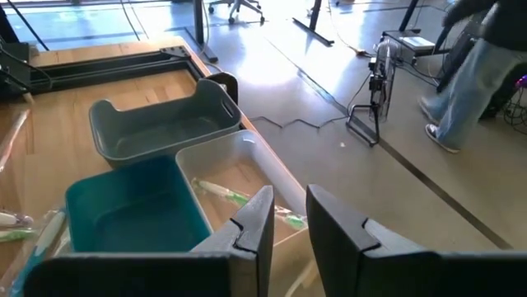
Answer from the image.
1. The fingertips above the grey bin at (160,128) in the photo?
No.
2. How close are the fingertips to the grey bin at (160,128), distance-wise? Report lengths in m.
0.43 m.
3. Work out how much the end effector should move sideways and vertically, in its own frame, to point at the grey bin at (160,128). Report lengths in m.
0.21 m left, 0.08 m down.
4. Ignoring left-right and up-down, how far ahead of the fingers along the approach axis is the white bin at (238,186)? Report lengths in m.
0.27 m.
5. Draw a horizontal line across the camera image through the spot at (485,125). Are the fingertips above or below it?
Below.
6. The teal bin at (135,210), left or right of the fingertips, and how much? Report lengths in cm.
20 cm left.
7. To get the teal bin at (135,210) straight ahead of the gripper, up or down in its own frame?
Down.
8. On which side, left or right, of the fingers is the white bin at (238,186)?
Left.
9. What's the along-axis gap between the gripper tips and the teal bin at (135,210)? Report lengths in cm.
22 cm.
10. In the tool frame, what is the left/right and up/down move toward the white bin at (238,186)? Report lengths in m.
0.06 m left, 0.15 m down.
